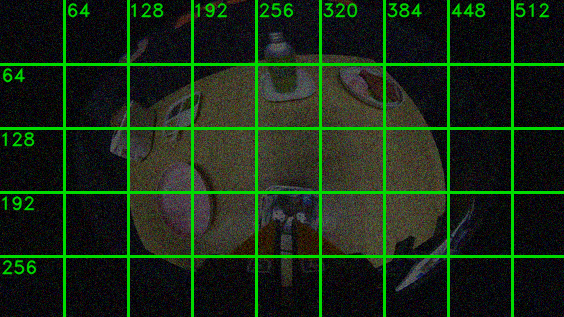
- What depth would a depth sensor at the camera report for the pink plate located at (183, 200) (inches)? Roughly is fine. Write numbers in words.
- eleven inches
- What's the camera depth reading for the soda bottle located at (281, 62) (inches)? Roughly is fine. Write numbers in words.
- eight inches
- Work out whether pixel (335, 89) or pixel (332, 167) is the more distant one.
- pixel (335, 89)
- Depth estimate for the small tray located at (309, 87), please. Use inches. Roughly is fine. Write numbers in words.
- twelve inches
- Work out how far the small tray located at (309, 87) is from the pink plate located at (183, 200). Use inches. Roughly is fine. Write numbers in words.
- eighteen inches
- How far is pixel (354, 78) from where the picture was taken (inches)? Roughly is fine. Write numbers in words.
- twelve inches
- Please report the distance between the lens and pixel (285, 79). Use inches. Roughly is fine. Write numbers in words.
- ten inches
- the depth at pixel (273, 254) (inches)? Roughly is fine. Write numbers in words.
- three inches
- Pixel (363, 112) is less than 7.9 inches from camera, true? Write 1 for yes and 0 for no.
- 0
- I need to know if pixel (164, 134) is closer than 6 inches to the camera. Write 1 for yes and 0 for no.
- 0
